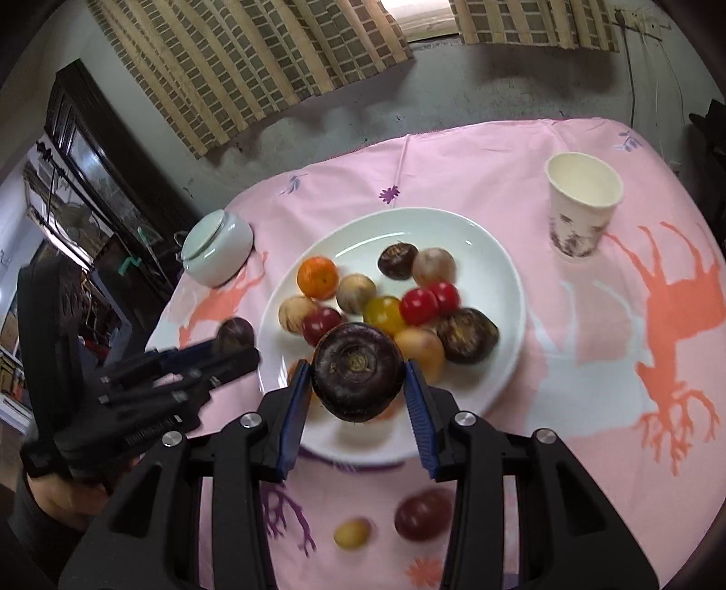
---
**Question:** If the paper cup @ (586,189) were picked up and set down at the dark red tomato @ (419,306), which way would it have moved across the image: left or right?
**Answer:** left

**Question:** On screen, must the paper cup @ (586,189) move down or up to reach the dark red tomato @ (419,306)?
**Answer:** down

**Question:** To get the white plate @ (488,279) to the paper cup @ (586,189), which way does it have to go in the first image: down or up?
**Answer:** up

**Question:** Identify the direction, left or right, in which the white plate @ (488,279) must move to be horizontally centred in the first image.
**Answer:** left

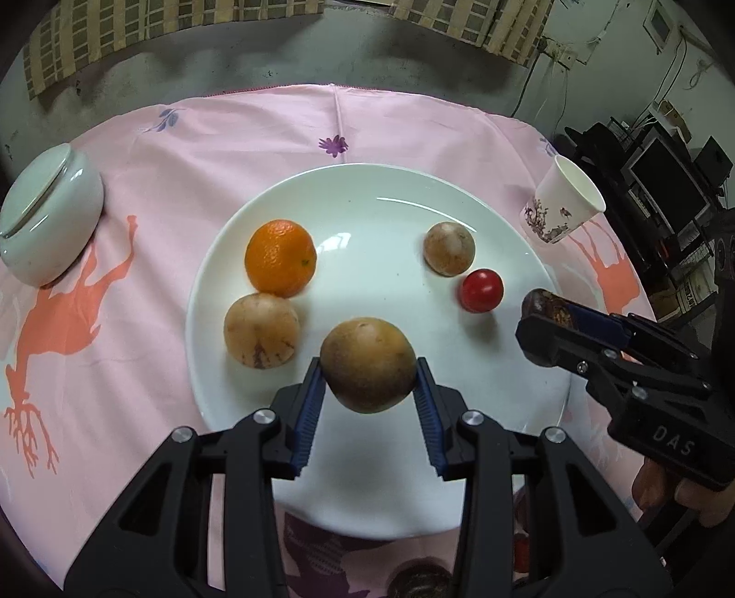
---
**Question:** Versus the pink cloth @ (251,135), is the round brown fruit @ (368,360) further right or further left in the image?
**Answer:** right

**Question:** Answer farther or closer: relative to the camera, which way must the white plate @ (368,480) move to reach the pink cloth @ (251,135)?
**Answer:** farther

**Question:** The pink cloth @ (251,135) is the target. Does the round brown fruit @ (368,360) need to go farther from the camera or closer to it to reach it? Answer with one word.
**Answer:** farther

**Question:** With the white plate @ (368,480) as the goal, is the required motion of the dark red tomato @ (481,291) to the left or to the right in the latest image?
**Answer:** left

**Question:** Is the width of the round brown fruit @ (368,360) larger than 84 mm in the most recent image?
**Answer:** no

